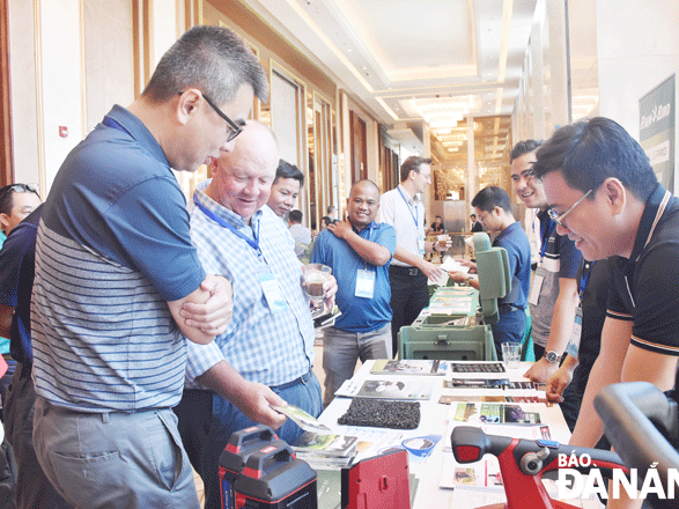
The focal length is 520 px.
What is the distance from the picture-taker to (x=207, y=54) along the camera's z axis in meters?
1.08

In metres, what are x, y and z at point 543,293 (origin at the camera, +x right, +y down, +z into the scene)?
(0.98, 0.19, 2.48)

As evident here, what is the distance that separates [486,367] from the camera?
2326mm

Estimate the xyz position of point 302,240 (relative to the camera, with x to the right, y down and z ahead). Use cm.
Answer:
(-53, -21, 754)

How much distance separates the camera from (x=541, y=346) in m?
2.70

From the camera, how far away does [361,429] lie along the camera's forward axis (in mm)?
1648

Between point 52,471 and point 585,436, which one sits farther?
point 585,436

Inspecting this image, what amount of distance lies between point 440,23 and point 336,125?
11.2ft

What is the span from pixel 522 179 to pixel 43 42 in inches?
138

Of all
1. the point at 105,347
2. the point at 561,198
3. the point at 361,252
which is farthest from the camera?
the point at 361,252

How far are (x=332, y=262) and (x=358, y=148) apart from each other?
452 inches

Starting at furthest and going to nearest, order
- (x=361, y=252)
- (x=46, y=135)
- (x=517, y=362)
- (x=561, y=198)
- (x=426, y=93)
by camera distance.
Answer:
(x=426, y=93), (x=46, y=135), (x=361, y=252), (x=517, y=362), (x=561, y=198)

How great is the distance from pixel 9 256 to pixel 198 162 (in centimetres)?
98

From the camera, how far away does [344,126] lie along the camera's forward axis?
1216 centimetres

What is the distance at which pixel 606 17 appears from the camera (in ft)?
10.9

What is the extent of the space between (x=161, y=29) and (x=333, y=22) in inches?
139

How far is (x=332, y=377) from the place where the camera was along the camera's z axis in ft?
9.81

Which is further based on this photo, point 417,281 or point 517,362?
point 417,281

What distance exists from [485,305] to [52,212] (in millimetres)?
2309

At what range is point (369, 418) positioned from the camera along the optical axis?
1683mm

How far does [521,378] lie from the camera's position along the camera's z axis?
2167mm

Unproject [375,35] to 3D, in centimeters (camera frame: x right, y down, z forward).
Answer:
(65, -398, 944)

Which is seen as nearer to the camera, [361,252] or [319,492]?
[319,492]
